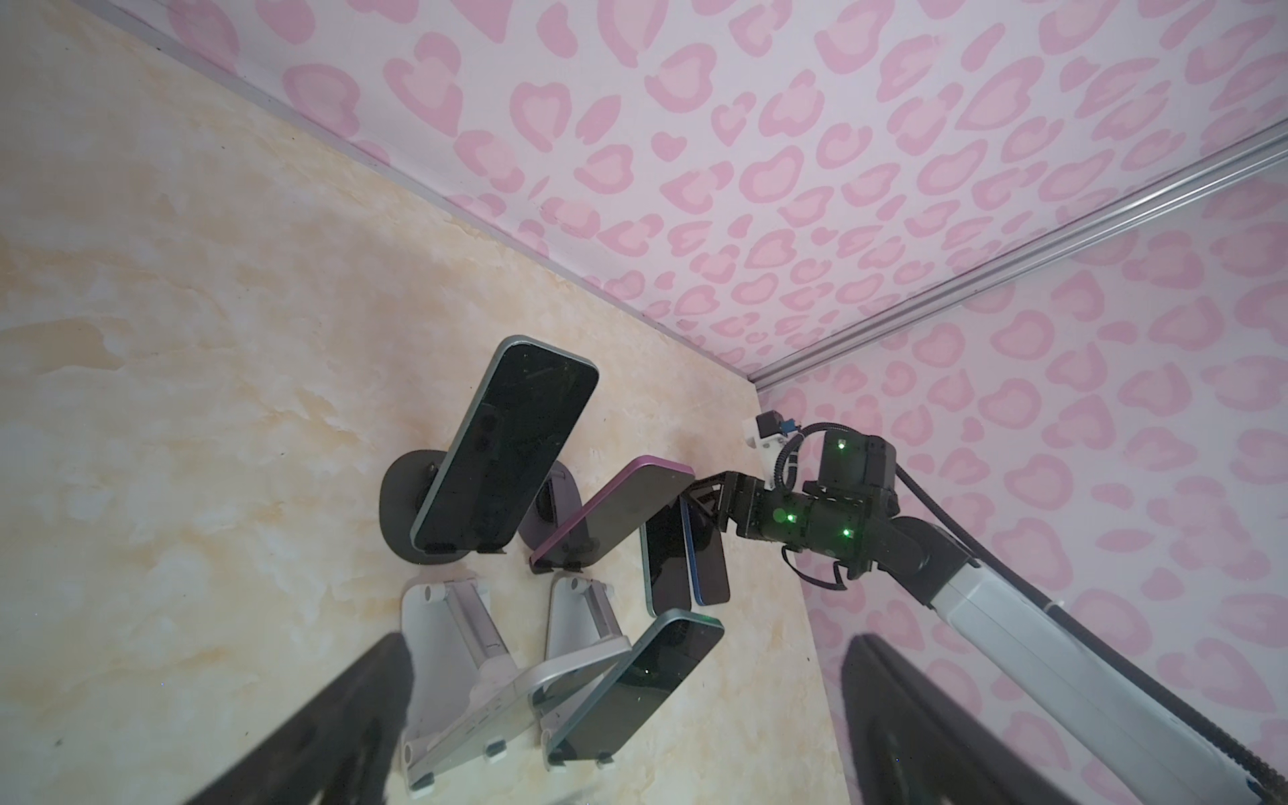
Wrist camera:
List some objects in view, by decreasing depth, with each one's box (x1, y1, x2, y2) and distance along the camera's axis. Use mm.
1. smartphone: [640, 498, 692, 617], 519 mm
2. black phone stand: [519, 461, 582, 551], 420 mm
3. white phone stand: [533, 574, 630, 772], 404 mm
4. smartphone: [529, 455, 694, 572], 342 mm
5. black phone stand: [379, 449, 469, 565], 338 mm
6. smartphone: [547, 610, 724, 763], 327 mm
7. smartphone: [411, 336, 598, 553], 267 mm
8. smartphone: [404, 636, 631, 791], 224 mm

